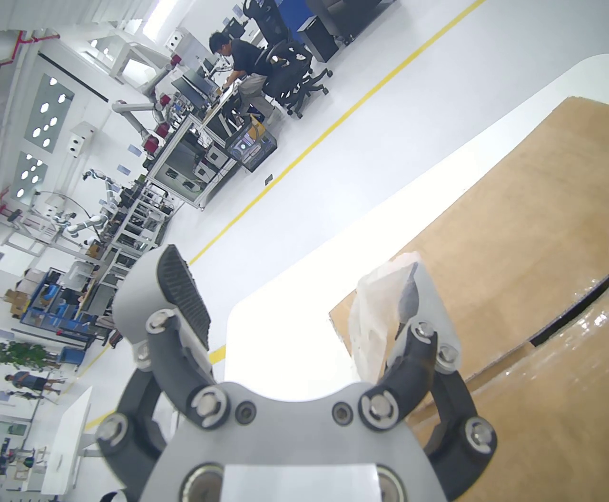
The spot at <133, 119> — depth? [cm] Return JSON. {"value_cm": 277.2}
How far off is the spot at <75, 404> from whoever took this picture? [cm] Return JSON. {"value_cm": 140.5}
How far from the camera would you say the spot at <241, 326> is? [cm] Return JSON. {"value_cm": 62.6}
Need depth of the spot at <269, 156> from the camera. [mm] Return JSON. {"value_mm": 2638}
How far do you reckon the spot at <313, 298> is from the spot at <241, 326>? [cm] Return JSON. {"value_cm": 25.1}
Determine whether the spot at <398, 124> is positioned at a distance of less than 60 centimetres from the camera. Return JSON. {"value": false}
